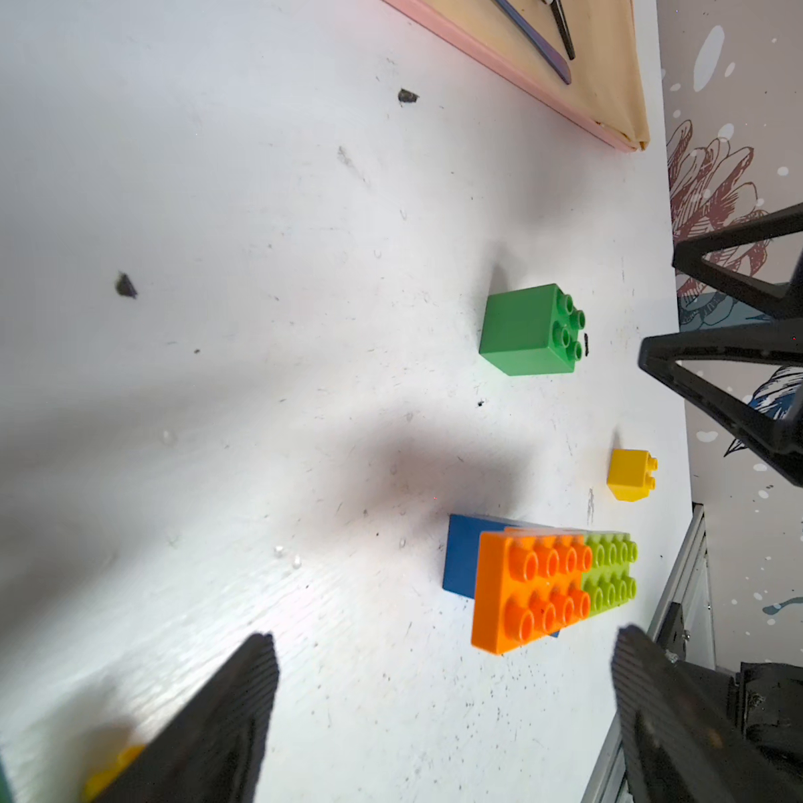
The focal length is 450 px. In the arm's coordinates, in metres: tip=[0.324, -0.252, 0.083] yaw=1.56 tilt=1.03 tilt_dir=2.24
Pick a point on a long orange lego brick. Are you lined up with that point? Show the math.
Long orange lego brick: at (529, 597)
Spot straight below the gripper: (263, 584)
Error right in the picture ~ 0.060 m
Error up in the picture ~ -0.007 m
Picture right, in the arm's axes = (cos(yaw), sin(yaw)) = (cos(1.56), sin(1.56)) = (0.011, 1.000)
Picture up, in the arm's axes = (-sin(yaw), cos(yaw)) = (-1.000, 0.011)
Move = error right * picture right + error up * picture up = 0.060 * (0.011, 1.000) + (-0.007) * (-1.000, 0.011) = (0.008, 0.060) m
Goal = tip + move = (0.324, -0.252) + (0.008, 0.060) = (0.332, -0.192) m
Length of the move = sqrt(0.008**2 + 0.060**2) = 0.061 m
Lined up (within 0.02 m)? 0.061 >= 0.02, so no
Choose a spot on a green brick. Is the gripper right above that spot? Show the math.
Green brick: at (533, 322)
Spot straight below the gripper: (263, 584)
Error right in the picture ~ 0.115 m
Error up in the picture ~ 0.092 m
Picture right, in the arm's axes = (cos(yaw), sin(yaw)) = (cos(1.56), sin(1.56)) = (0.011, 1.000)
Picture up, in the arm's axes = (-sin(yaw), cos(yaw)) = (-1.000, 0.011)
Move = error right * picture right + error up * picture up = 0.115 * (0.011, 1.000) + 0.092 * (-1.000, 0.011) = (-0.091, 0.116) m
Goal = tip + move = (0.324, -0.252) + (-0.091, 0.116) = (0.233, -0.136) m
Length of the move = sqrt((-0.091)**2 + 0.116**2) = 0.147 m
Lined up (within 0.02 m)? 0.147 >= 0.02, so no
